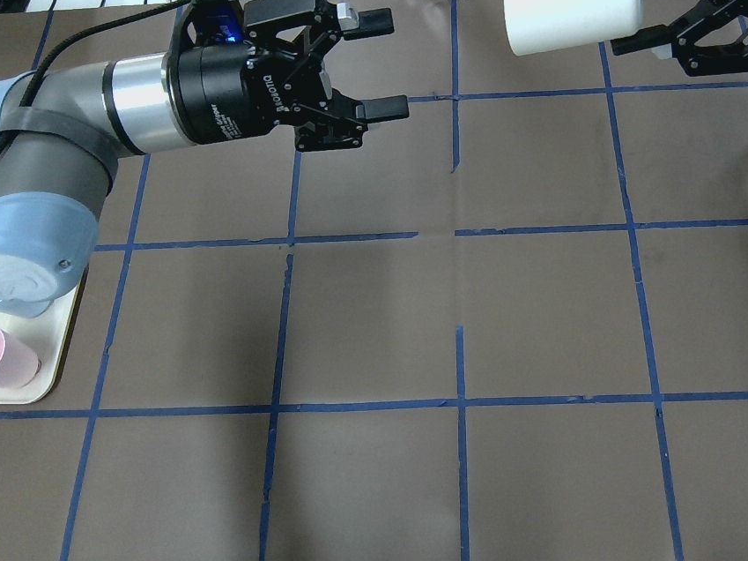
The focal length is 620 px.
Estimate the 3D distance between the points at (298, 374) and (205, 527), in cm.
20.6
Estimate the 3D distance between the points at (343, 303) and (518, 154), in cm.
34.5
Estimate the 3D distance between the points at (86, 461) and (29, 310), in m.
0.227
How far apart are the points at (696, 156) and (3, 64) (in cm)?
116.8
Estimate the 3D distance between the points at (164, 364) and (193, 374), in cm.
4.5
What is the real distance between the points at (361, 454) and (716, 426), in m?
0.439
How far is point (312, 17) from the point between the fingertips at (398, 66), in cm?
8.8
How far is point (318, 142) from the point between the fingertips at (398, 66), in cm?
10.3
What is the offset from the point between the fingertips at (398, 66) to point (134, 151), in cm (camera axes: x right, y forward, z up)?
-20.8, -1.0, -7.0
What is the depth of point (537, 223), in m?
0.885
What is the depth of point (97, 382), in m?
0.825
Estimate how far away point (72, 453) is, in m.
0.785
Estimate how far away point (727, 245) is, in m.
0.854
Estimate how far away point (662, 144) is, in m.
0.927
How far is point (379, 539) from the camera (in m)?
0.722
